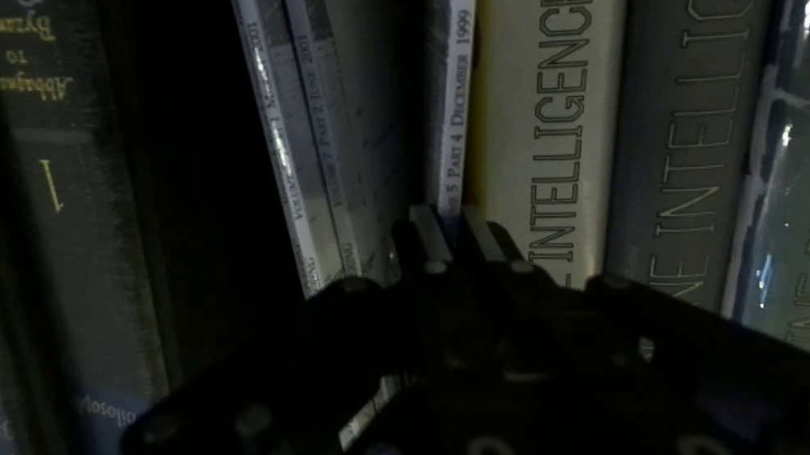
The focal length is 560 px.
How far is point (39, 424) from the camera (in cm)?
18.3
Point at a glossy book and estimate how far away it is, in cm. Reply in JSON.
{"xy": [807, 202], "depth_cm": 16.7}
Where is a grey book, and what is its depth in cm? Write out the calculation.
Pixel: (697, 80)
Opposite edges: (621, 71), (754, 92)
Size in the image = √((754 - 621)² + (92 - 71)²) = 135 px
Real size ≈ 3.8 cm
Depth = focal length × real size / size in the image = 560 × 3.8 / 135 = 15.8 cm
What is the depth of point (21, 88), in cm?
14.4
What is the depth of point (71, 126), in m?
0.143
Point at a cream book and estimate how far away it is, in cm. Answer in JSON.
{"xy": [557, 80], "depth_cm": 16.9}
